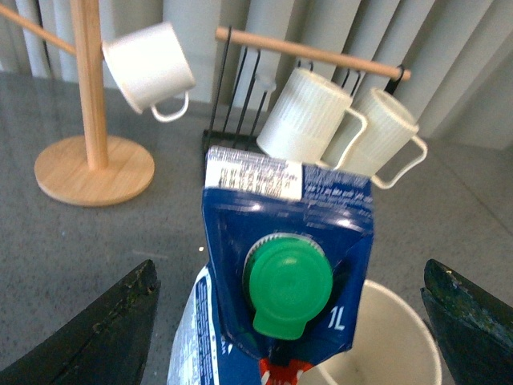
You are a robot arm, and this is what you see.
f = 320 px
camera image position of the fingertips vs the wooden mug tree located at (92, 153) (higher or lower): lower
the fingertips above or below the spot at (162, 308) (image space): above
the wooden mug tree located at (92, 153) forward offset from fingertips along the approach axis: 254 mm
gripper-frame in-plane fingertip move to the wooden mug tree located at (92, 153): 191 mm to the left, 65 mm down
